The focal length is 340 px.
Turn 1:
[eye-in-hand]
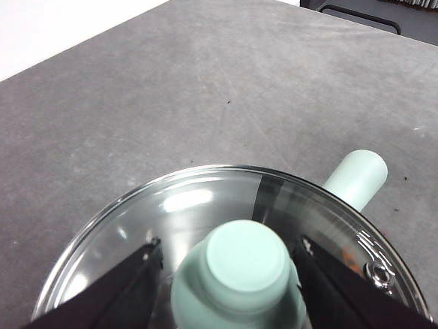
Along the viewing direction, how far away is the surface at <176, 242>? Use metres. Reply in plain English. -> 0.177 m or so.
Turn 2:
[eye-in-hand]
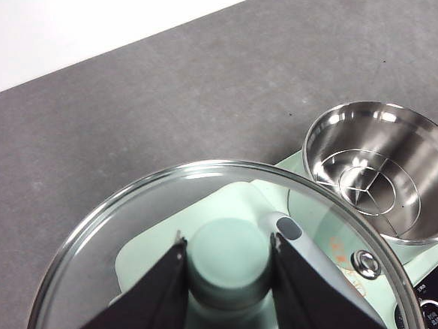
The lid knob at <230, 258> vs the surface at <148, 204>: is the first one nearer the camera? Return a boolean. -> true
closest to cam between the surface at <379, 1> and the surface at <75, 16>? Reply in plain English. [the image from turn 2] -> It's the surface at <75, 16>.
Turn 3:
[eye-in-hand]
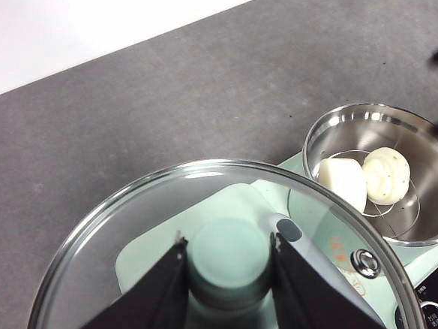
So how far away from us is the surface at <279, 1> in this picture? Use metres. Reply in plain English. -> I'd say 0.709 m.
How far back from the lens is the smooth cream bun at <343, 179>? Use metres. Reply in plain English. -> Around 0.334 m.
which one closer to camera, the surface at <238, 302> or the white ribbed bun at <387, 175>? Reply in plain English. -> The surface at <238, 302>, by the look of it.
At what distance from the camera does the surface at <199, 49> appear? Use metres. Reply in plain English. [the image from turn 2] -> Maybe 0.618 m.
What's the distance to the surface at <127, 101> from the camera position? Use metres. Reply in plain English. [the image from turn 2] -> That's 0.542 m.
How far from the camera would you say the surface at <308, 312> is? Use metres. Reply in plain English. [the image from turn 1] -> The surface at <308, 312> sits about 0.108 m away.
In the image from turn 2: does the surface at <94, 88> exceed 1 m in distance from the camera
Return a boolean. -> false
